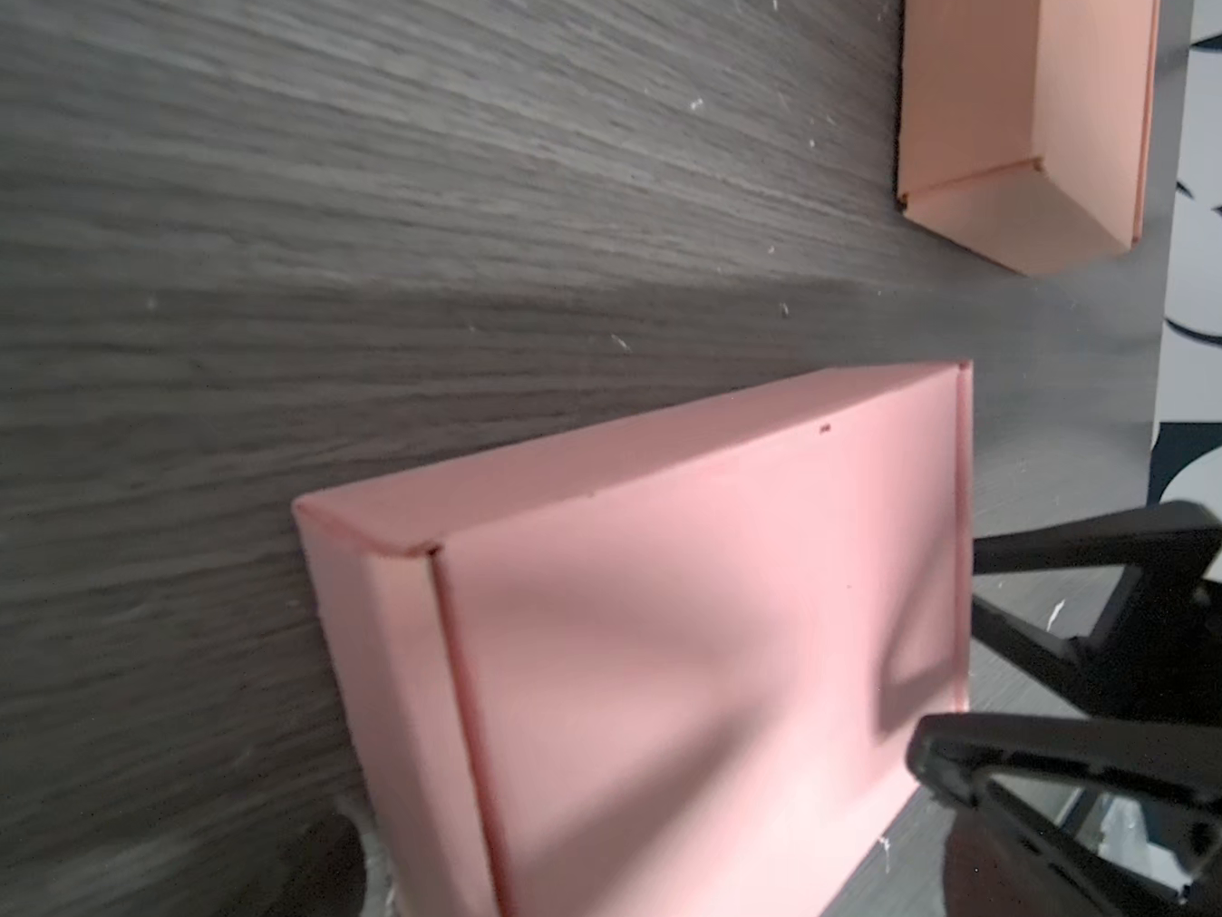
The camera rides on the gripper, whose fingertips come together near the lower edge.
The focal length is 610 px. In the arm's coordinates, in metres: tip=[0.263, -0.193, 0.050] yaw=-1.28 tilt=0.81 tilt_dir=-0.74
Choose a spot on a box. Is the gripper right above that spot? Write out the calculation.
Box: pixel (649, 665)
Spot straight below the gripper: (641, 858)
Gap right in the picture ≈ -0.001 m
Gap up in the picture ≈ 0.029 m
Picture right, in the arm's axes = (cos(yaw), sin(yaw)) = (cos(-1.28), sin(-1.28)) = (0.287, -0.958)
Picture up, in the arm's axes = (-sin(yaw), cos(yaw)) = (0.958, 0.287)
Move = gap right × picture right + gap up × picture up = -0.001 × (0.287, -0.958) + 0.029 × (0.958, 0.287) = (0.027, 0.009) m
Goal = tip + move = (0.263, -0.193) + (0.027, 0.009) = (0.290, -0.184) m
Distance to move = √(0.027² + 0.009²) = 0.028 m
Lined up (within 0.02 m)? 0.028 ≥ 0.02, so no
